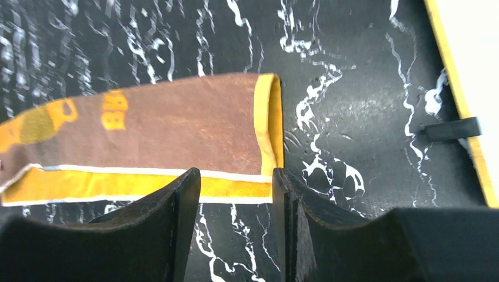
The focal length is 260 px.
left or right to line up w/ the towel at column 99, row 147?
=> left
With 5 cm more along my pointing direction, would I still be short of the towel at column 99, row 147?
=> Yep.
